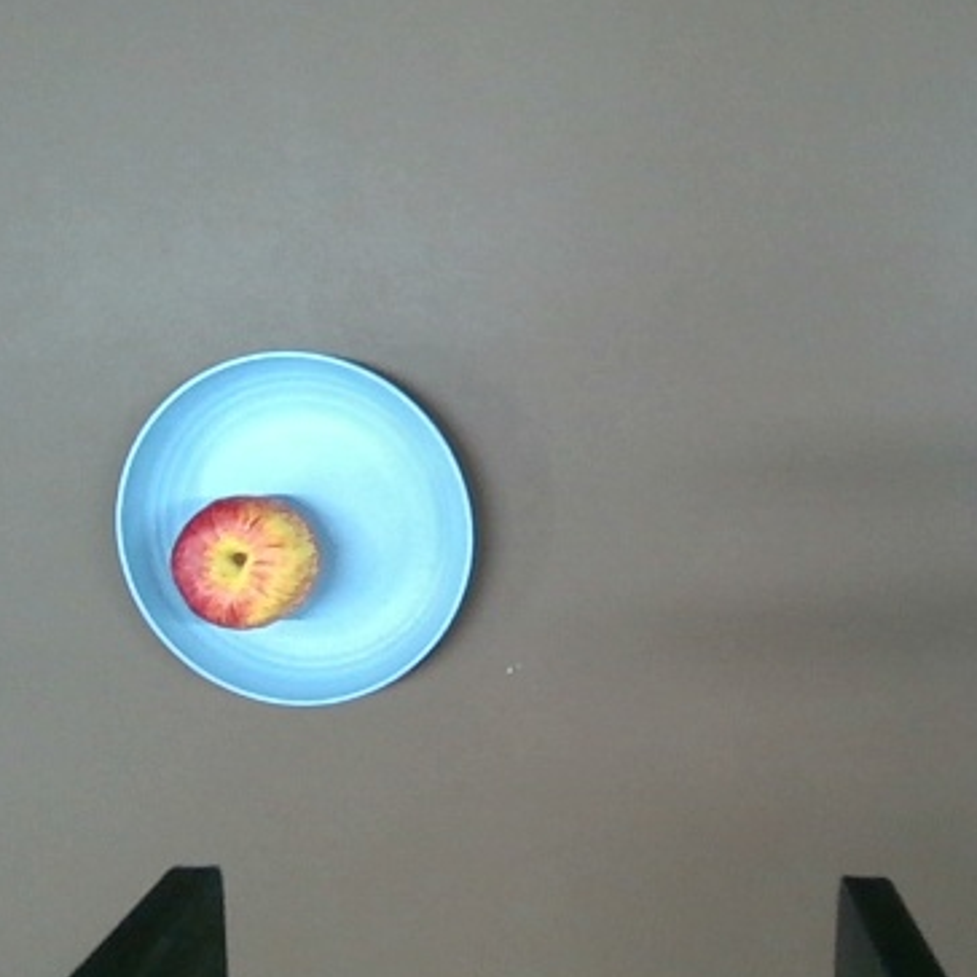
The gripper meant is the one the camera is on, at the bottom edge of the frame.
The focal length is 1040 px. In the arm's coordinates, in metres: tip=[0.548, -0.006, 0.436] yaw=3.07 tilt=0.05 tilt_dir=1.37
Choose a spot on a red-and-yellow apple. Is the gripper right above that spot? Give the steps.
Red-and-yellow apple: pixel (248, 556)
Spot straight below the gripper: (586, 549)
Offset right in the image ≈ -0.175 m
Offset up in the image ≈ 0.008 m
Image right, in the arm's axes = (cos(yaw), sin(yaw)) = (cos(3.07), sin(3.07)) = (-0.997, 0.072)
Image up, in the arm's axes = (-sin(yaw), cos(yaw)) = (-0.072, -0.997)
Move = offset right × image right + offset up × image up = -0.175 × (-0.997, 0.072) + 0.008 × (-0.072, -0.997) = (0.174, -0.021) m
Goal = tip + move = (0.548, -0.006) + (0.174, -0.021) = (0.722, -0.027) m
Length of the move = √(0.174² + (-0.021)²) = 0.175 m
Lined up (within 0.02 m)? 0.175 ≥ 0.02, so no
